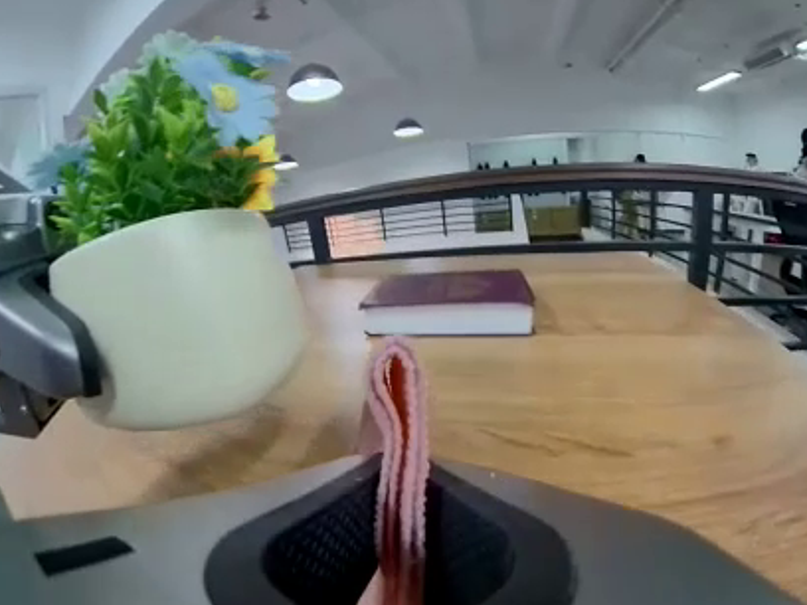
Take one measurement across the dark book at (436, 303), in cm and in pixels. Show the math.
Actual size ≈ 21.7 cm
Edge pixels: (360, 303), (533, 303)
Apparent size = 533 - 360 = 173 px
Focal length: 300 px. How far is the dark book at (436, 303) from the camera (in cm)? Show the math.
Distance = focal length · actual size / apparent size = 300 · 21.7 / 173 = 37.6 cm
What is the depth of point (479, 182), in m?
0.808
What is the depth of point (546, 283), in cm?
52.6
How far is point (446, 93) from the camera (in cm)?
465.0
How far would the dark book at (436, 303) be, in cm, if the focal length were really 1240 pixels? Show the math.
Distance = focal length · actual size / apparent size = 1240 · 21.7 / 173 = 155.5 cm
